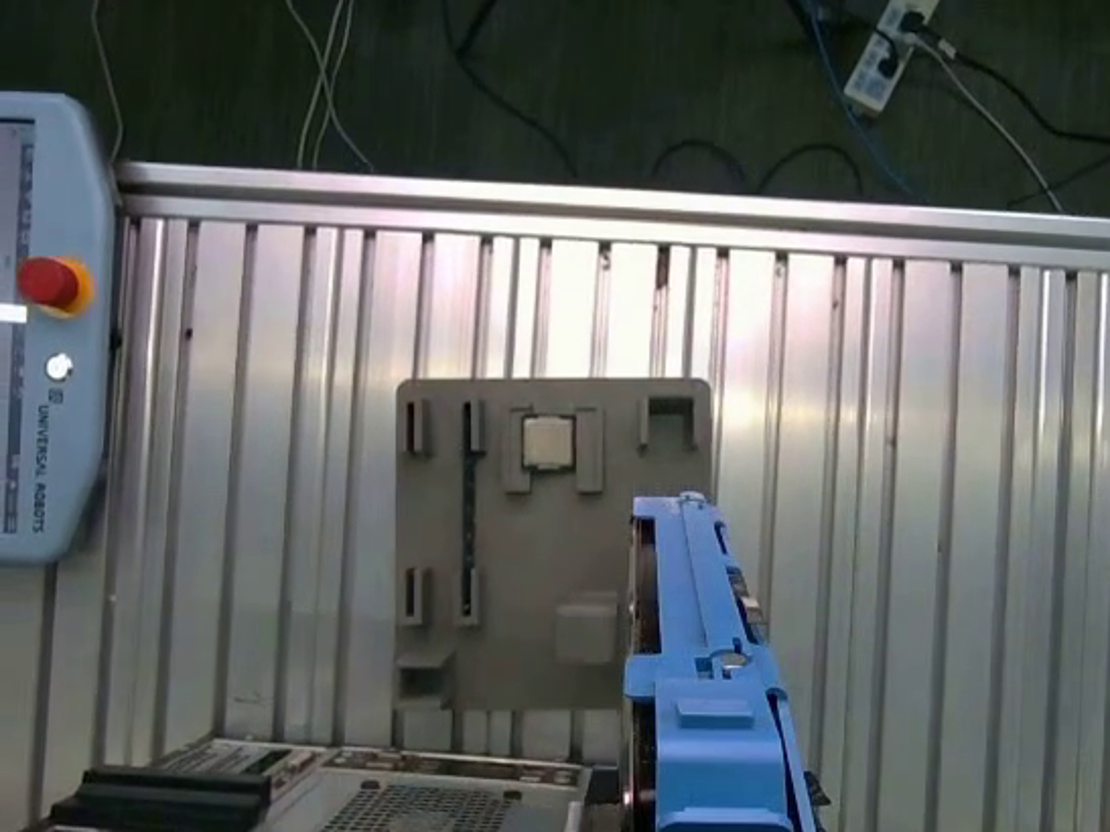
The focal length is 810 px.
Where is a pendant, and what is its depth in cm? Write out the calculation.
Position in the image: (51, 327)
Edges: (58, 94), (58, 559)
Span in pixels = 559 - 94 = 465 px
Actual span ≈ 29.3 cm
Depth = focal length · actual span / span in pixels = 810 · 29.3 / 465 = 51.0 cm
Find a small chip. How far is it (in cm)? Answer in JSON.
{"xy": [544, 439], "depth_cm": 52.3}
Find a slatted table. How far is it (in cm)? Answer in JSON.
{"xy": [975, 510], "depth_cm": 54.3}
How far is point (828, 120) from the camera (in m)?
1.404
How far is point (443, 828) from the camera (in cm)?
40.7
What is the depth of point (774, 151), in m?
1.404
